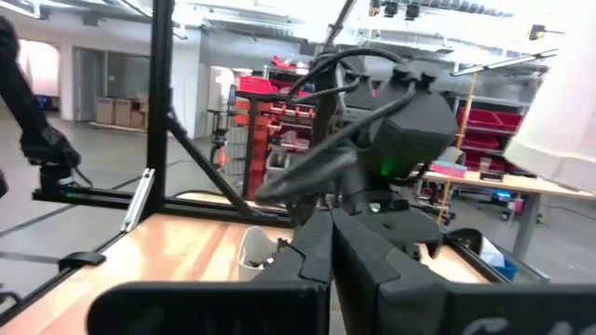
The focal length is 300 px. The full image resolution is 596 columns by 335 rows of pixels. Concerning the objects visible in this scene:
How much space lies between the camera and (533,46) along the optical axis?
3.89 metres

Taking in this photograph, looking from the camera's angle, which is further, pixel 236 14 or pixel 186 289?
pixel 236 14

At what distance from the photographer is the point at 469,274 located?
22.97 inches

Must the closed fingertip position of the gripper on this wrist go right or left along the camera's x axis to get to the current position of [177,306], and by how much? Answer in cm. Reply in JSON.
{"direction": "left", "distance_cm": 2.5}

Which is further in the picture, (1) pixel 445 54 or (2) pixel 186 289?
(1) pixel 445 54

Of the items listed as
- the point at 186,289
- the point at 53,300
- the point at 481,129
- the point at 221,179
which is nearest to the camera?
the point at 186,289

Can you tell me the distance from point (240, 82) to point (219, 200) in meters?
1.80

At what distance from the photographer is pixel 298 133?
2.36 meters

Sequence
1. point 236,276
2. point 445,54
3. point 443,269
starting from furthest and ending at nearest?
point 445,54 > point 443,269 > point 236,276

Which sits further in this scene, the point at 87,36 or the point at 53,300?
the point at 87,36

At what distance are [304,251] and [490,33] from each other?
4897 mm

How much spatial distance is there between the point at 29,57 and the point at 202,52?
235.0 cm

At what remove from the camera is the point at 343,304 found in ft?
0.28

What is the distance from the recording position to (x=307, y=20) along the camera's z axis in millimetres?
4335

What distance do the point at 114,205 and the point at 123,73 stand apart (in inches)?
181.54

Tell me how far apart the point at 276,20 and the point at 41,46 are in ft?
10.85

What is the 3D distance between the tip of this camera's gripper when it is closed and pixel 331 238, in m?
0.03

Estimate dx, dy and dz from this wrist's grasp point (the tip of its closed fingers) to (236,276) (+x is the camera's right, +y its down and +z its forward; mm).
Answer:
(-112, 154, 373)

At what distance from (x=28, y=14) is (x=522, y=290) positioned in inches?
238.09

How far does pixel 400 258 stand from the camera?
0.220 ft

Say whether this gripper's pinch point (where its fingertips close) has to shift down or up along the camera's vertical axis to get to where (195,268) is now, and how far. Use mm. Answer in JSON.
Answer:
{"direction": "down", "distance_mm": 143}

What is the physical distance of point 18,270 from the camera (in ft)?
5.33

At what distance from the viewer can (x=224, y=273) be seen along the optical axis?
48.7cm

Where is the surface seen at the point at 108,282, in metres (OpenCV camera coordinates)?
(-0.272, 0.162, 0.426)

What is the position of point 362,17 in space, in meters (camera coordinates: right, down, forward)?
(0.844, -2.031, 4.034)

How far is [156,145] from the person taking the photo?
2.105 ft

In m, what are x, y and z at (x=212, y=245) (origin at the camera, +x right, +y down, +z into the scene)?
(-0.165, 0.145, 0.572)
